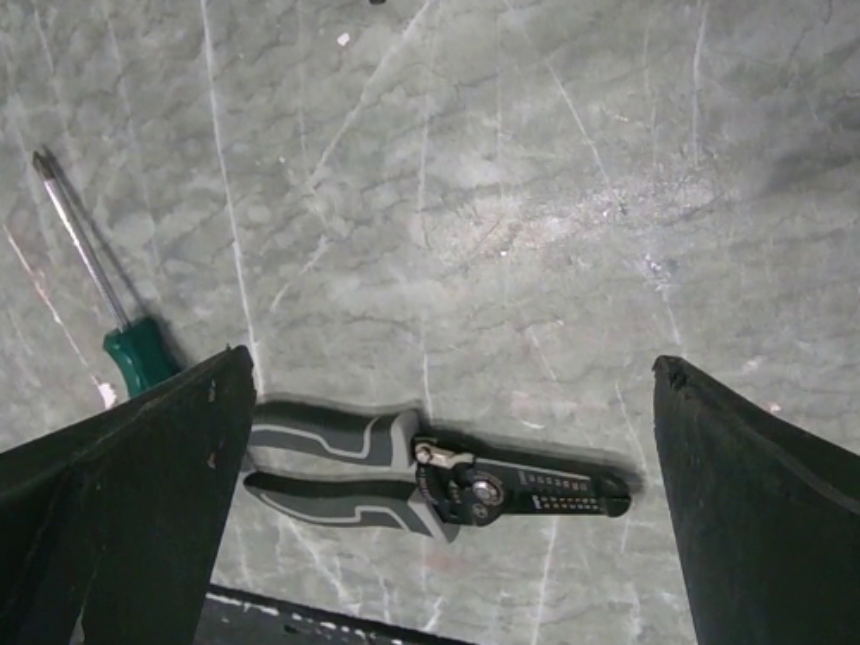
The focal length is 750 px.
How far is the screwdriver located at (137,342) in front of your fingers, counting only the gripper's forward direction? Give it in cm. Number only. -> 8.9
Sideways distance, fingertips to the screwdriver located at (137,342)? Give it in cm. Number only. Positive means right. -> -13.0
